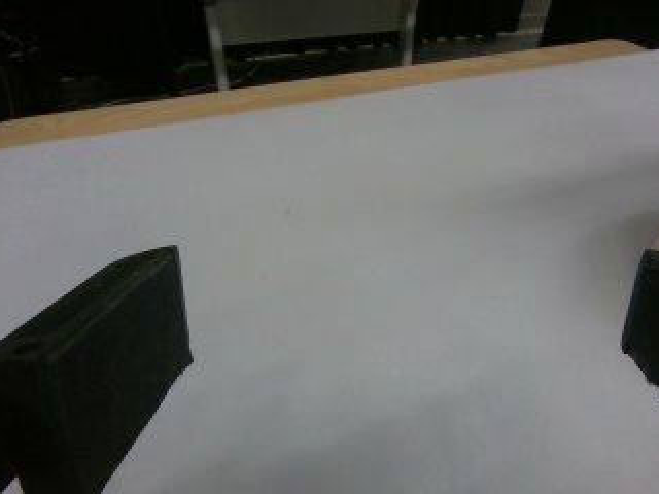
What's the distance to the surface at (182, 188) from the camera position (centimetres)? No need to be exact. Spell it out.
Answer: thirty-one centimetres
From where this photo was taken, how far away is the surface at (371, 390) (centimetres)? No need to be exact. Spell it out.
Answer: twenty centimetres
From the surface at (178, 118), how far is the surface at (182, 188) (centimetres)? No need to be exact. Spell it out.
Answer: fourteen centimetres
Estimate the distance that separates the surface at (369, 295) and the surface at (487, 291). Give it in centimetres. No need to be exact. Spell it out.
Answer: six centimetres
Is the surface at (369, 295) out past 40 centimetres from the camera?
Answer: no
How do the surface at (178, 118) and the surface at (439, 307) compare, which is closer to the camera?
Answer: the surface at (439, 307)
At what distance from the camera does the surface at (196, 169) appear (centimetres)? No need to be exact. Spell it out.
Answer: thirty-three centimetres
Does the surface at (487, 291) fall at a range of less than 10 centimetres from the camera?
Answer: no
